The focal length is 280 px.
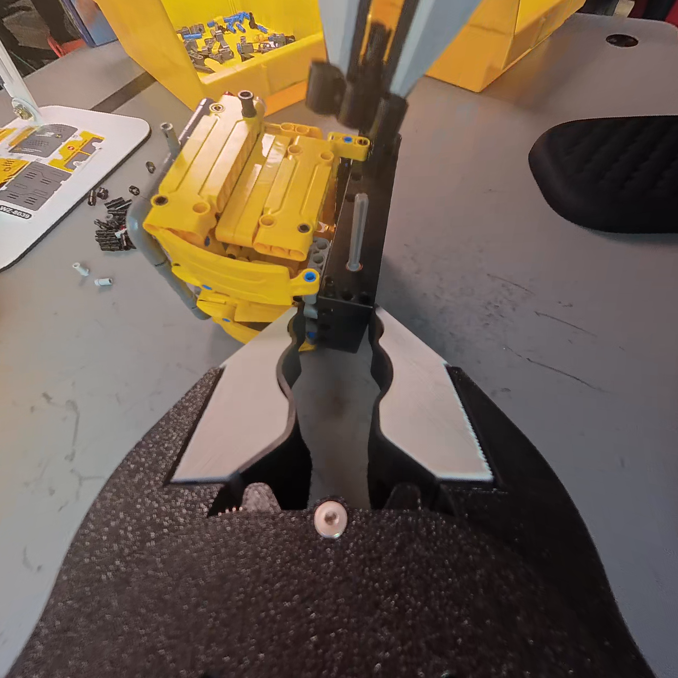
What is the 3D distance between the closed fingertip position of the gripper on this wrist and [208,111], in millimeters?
119

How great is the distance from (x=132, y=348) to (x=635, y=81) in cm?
56.7

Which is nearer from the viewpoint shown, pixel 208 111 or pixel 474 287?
pixel 208 111

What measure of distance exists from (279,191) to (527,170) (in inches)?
9.84

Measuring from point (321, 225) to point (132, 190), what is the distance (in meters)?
0.23

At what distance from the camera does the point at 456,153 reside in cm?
27.2

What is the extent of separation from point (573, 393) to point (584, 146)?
0.22 metres

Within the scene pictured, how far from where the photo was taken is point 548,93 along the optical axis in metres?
0.31

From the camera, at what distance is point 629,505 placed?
14.1cm

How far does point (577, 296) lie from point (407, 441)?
0.20 metres

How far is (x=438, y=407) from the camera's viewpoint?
8.0 cm

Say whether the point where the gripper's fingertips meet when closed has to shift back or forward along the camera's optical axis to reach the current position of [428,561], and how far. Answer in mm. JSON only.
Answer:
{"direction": "back", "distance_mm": 106}

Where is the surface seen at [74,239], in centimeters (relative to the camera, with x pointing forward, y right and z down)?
(23.8, -22.1, -8.3)

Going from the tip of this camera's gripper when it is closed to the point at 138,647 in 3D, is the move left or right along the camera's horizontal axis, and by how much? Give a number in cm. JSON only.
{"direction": "left", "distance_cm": 2.7}

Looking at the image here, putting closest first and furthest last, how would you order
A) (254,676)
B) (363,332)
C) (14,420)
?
(254,676) < (363,332) < (14,420)

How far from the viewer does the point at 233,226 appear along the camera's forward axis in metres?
0.12

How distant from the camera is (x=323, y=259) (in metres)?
0.13

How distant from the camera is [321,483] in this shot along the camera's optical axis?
0.494ft

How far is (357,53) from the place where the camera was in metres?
0.06

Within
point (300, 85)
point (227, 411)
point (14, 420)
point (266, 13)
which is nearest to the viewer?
point (227, 411)

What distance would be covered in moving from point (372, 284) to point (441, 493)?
3.36 inches

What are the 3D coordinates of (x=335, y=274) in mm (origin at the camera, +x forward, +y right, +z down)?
(124, -1, -28)

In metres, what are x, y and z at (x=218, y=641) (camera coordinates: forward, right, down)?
(0.039, -0.016, 0.041)

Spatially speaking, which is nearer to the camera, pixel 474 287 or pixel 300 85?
pixel 474 287

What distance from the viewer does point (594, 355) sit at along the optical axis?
0.18 m

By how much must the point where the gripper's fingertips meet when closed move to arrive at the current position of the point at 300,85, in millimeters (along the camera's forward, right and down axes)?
(153, -41, -258)
